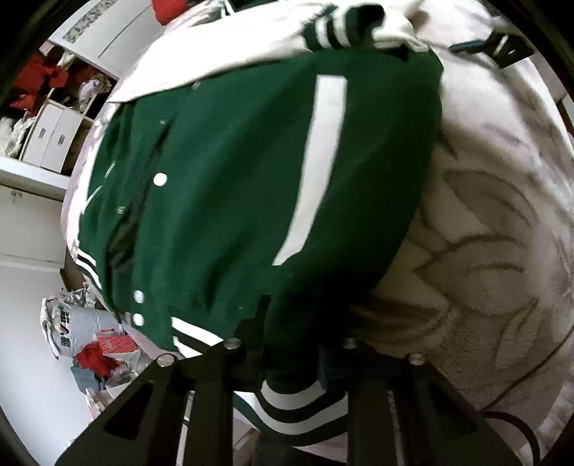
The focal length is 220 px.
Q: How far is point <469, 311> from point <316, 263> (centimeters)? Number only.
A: 10
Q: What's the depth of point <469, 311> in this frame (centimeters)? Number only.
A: 10
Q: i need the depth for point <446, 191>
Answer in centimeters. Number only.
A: 11
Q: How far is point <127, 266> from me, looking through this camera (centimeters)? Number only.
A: 21
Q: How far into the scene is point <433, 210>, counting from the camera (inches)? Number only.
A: 5
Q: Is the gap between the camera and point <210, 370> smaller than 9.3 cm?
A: Yes.
